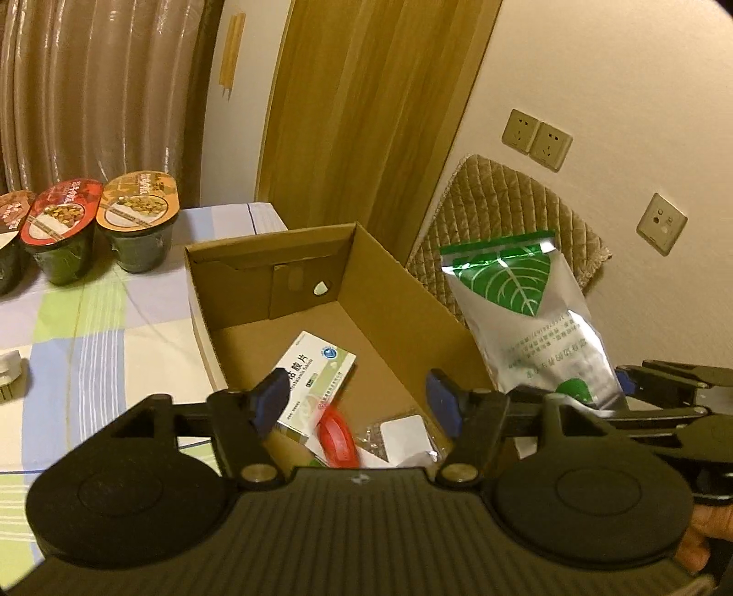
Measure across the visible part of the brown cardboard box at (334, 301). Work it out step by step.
Actual size ~ 22.9 cm
Opposite edges: (324, 227), (352, 430)
Size in pixels = sqrt((352 - 324)**2 + (430 - 227)**2) = 205 px
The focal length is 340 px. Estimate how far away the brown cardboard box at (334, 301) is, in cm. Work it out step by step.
Depth = focal length * actual size / size in pixels = 340 * 22.9 / 205 = 38.0 cm
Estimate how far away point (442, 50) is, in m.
0.617
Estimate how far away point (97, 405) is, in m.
0.269
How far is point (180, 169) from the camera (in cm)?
124.3
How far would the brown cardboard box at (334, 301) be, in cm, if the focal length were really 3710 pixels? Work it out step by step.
Depth = focal length * actual size / size in pixels = 3710 * 22.9 / 205 = 414.4 cm
